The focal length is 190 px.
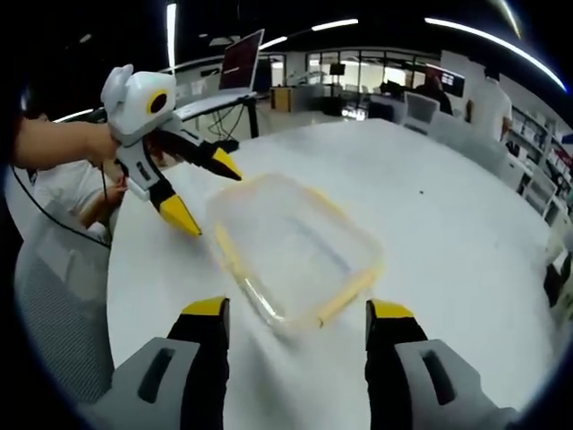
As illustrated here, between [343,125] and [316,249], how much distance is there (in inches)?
25.41

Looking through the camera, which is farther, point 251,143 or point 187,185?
point 251,143

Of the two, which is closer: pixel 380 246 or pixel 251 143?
pixel 380 246

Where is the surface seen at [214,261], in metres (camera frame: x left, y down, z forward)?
(0.101, 0.054, 0.219)

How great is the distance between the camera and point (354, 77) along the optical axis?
394.0 centimetres

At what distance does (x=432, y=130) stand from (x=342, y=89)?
15.286 feet

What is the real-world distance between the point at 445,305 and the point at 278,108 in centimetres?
529.6

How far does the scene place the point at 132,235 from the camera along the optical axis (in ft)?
0.837

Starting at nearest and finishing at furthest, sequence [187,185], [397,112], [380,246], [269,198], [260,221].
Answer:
[380,246], [260,221], [269,198], [187,185], [397,112]

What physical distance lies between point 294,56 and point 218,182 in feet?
19.732

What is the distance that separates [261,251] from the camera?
230 mm

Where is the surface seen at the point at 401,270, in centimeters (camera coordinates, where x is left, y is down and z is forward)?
(-12.9, 6.4, 19.7)

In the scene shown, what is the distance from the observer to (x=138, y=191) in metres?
0.133

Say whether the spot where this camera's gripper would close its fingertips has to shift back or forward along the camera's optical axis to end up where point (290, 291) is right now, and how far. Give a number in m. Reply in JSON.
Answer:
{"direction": "forward", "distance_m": 0.060}

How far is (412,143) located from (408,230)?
507 millimetres

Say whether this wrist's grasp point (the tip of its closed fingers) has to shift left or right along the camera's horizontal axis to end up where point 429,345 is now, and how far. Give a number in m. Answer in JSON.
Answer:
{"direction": "right", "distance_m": 0.039}

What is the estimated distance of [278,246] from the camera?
0.234 meters

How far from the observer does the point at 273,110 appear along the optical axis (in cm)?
448.2

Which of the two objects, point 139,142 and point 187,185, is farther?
point 187,185

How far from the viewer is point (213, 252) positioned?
9.07 inches

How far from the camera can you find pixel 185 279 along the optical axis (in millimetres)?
198

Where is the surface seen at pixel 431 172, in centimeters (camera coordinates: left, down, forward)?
(-35.8, -11.9, 39.5)

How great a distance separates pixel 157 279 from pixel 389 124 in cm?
102.9

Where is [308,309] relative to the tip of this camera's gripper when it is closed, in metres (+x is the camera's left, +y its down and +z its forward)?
(-0.002, 0.035, 0.045)

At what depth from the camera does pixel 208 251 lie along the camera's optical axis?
9.08 inches

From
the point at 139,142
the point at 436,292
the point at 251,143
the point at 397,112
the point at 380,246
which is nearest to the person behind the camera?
the point at 139,142

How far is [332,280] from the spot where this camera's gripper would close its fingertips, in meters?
0.075
